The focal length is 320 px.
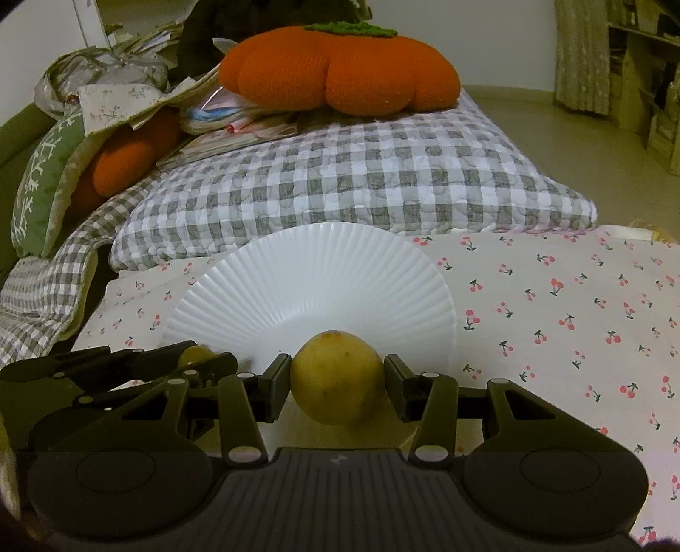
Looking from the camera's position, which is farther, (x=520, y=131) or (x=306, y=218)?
(x=520, y=131)

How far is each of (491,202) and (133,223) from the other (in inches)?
16.35

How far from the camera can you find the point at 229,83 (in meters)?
0.363

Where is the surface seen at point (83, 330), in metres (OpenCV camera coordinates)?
(-0.335, 0.055, 0.314)

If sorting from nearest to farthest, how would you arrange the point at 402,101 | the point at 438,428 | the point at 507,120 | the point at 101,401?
the point at 438,428, the point at 101,401, the point at 402,101, the point at 507,120

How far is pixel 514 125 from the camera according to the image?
132.2 cm

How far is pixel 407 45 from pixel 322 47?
4.65 inches

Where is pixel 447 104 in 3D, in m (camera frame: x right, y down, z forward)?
(0.148, -0.249, 0.358)

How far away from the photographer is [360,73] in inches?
11.79

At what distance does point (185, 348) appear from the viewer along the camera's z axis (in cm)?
17.1

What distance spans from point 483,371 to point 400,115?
322 millimetres

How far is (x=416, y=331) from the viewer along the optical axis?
7.23 inches

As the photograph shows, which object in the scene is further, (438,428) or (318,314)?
(318,314)

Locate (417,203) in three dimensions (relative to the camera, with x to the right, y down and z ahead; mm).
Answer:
(73, -78, 277)

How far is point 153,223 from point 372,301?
0.937ft

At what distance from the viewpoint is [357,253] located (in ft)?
0.788

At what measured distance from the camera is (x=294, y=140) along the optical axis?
36.1cm

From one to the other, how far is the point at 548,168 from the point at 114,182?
1.424 metres

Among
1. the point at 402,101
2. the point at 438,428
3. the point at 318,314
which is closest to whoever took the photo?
the point at 438,428

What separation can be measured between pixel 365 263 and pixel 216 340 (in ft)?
0.415

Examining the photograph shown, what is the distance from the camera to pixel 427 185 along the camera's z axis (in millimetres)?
272

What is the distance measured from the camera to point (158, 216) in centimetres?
33.2

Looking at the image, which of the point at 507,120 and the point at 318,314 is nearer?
the point at 318,314
